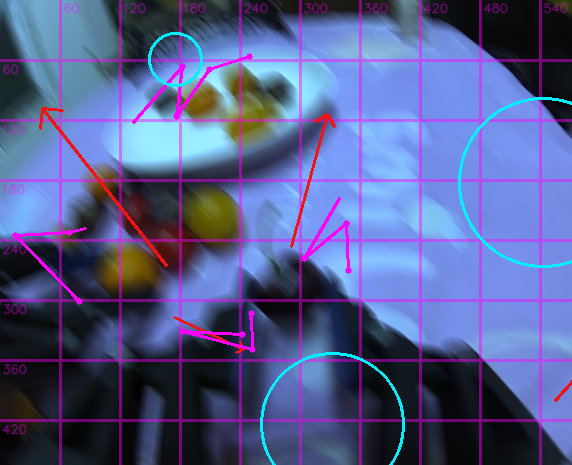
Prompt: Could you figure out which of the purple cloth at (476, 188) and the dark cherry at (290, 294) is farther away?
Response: The purple cloth

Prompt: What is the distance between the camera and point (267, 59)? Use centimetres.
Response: About 32.1 centimeters

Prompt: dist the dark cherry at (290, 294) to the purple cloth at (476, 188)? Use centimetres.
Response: About 16.6 centimeters

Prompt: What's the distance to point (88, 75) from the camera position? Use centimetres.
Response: About 101.8 centimeters

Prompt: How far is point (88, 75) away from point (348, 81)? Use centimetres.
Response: About 149.2 centimeters

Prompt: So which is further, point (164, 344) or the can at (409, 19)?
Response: The can at (409, 19)

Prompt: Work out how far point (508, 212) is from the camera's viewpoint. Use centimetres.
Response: About 15.1 centimeters

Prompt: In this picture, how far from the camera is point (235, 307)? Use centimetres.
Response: About 9.1 centimeters

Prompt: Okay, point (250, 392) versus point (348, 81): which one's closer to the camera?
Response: Point (250, 392)

